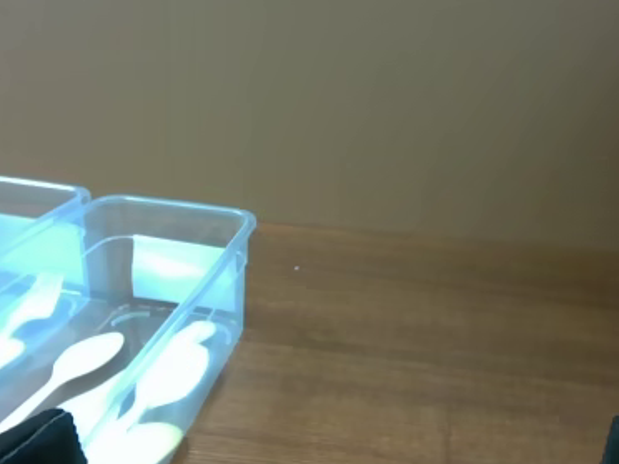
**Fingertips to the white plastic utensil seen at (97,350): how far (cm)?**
35.5

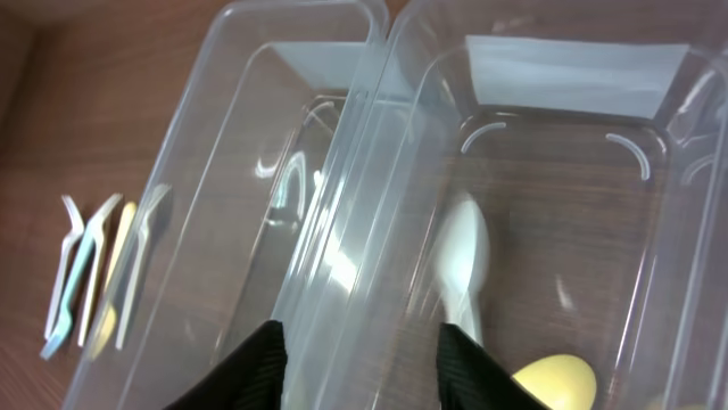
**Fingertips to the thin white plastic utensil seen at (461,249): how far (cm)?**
14.0

